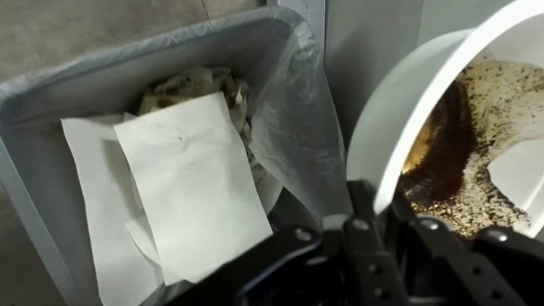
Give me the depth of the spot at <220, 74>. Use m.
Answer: Depth: 0.706m.
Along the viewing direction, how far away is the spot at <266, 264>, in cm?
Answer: That's 10.7cm.
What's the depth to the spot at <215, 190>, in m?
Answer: Estimated at 0.669m.
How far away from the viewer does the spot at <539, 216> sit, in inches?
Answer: 8.5in or so.
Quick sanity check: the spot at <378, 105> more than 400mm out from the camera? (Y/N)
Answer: N
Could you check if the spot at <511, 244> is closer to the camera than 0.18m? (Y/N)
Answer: Y
